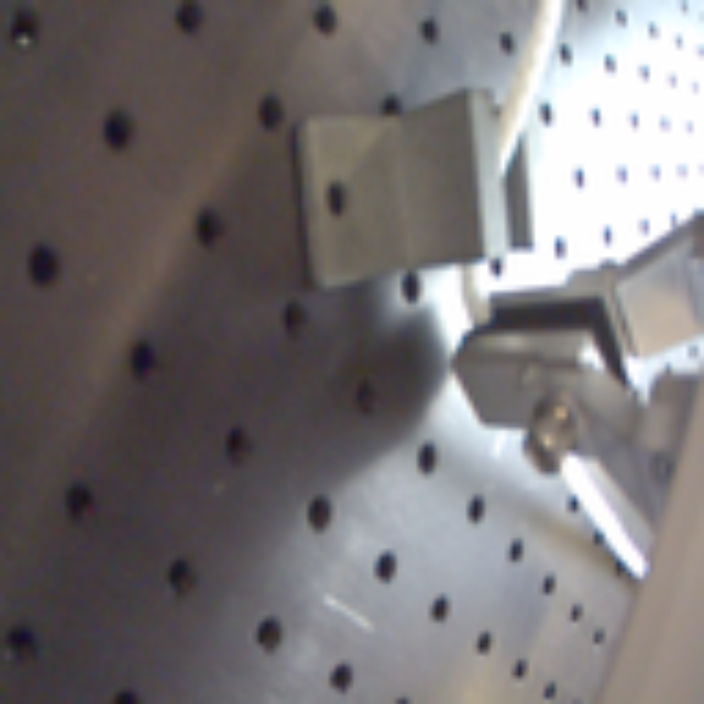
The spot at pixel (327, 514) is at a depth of 141 millimetres.
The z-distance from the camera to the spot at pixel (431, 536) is 159 millimetres.
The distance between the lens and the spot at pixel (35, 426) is 98 millimetres.
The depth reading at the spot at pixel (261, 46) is 123 millimetres.
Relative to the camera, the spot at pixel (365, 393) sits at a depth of 152 millimetres.
